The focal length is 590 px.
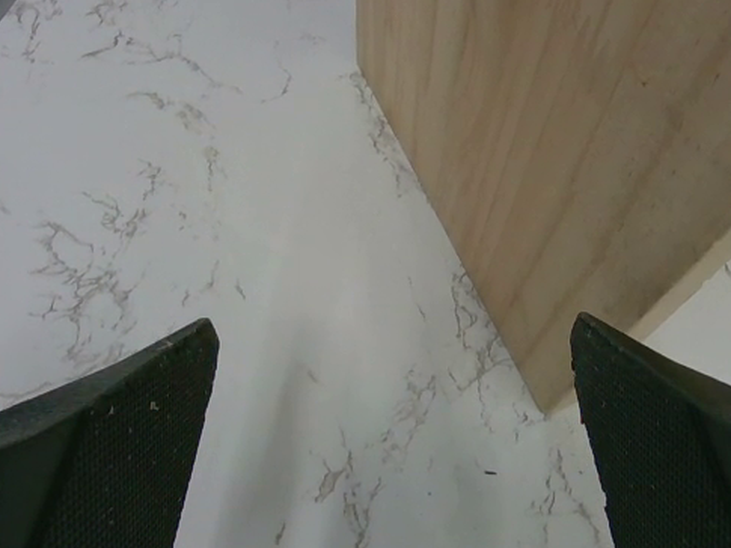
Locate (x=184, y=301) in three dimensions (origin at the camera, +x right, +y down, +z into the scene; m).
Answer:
(-0.071, 0.011, 0.238)

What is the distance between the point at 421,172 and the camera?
26.1cm

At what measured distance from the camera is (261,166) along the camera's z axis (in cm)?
27.2

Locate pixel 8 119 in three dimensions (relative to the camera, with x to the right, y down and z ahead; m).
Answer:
(-0.169, -0.073, 0.284)

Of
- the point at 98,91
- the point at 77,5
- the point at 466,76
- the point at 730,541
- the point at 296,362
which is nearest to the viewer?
the point at 730,541

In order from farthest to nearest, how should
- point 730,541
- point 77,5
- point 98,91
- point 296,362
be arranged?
point 77,5
point 98,91
point 296,362
point 730,541

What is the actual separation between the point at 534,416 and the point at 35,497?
174 mm

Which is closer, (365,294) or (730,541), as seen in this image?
(730,541)

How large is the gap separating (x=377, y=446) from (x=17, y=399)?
0.131m

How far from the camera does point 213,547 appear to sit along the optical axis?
195 mm

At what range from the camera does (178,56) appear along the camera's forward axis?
306mm

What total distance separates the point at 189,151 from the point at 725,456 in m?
0.251

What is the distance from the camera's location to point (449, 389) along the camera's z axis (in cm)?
22.1

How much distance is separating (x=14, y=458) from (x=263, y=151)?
216 mm

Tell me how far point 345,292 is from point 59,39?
211 millimetres

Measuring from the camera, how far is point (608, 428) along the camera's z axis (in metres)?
0.124

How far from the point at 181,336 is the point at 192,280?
11.0 cm

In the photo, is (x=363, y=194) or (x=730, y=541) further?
(x=363, y=194)

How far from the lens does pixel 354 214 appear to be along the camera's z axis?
259 millimetres

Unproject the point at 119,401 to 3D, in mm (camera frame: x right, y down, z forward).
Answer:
(-42, 22, 103)

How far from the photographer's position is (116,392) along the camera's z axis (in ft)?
0.336

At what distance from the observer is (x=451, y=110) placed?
20.8cm

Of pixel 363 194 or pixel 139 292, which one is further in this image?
pixel 363 194
